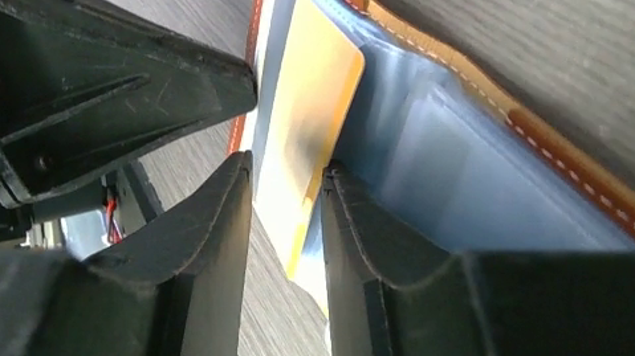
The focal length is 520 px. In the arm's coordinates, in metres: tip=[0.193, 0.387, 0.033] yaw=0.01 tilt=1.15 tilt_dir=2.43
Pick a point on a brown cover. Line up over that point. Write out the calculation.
Brown cover: pixel (631, 212)
Going straight down, the gripper lands at: (303, 164)
Offset right in the picture ≈ 0.085 m
Offset up in the picture ≈ 0.016 m, ignoring height (the point only appears below the landing spot because of the viewpoint)
Picture right, in the arm's axes = (cos(yaw), sin(yaw)) = (cos(0.01), sin(0.01)) = (1.000, 0.010)
Picture up, in the arm's axes = (-sin(yaw), cos(yaw)) = (-0.010, 1.000)
Move = offset right × picture right + offset up × picture up = 0.085 × (1.000, 0.010) + 0.016 × (-0.010, 1.000) = (0.085, 0.017) m
Target = tip + move = (0.193, 0.387) + (0.085, 0.017) = (0.278, 0.404) m
Distance to move = √(0.085² + 0.017²) = 0.087 m
Lined up before the move (within 0.02 m)? 0.087 ≥ 0.02, so no
